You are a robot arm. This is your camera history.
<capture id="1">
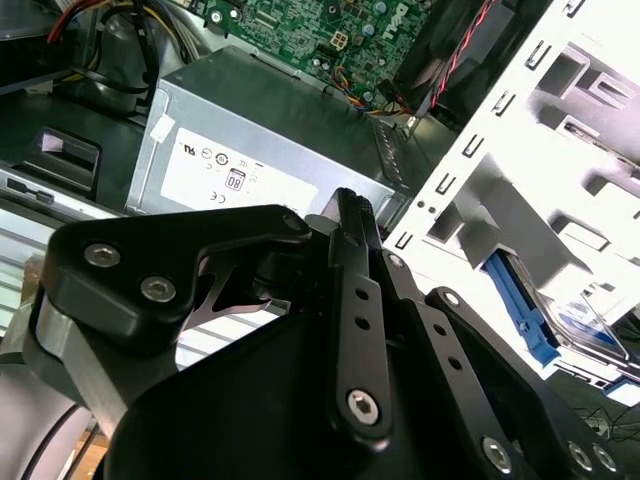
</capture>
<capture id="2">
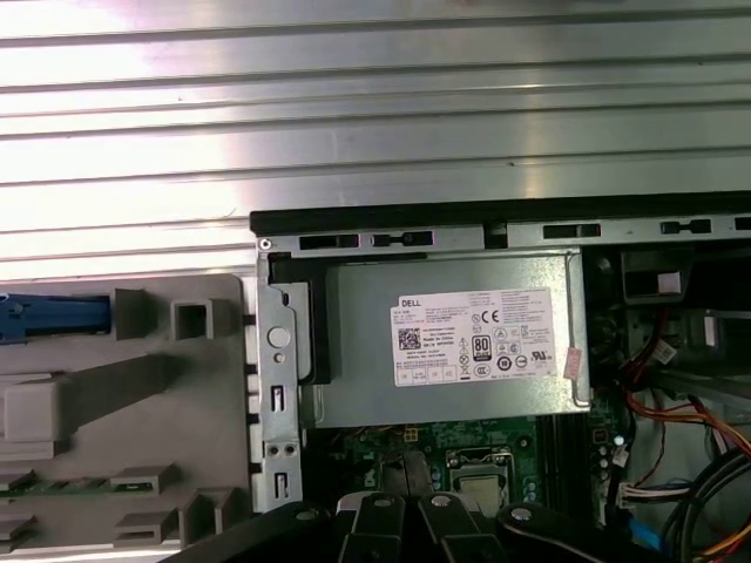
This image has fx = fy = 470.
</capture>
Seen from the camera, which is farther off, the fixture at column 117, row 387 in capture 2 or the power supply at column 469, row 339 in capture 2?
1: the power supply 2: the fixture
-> 2
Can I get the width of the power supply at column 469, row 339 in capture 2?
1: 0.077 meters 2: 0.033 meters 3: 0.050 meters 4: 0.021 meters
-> 1
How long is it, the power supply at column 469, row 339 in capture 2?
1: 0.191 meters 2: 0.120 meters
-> 2
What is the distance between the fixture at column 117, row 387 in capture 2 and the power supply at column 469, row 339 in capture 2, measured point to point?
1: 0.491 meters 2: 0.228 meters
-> 2
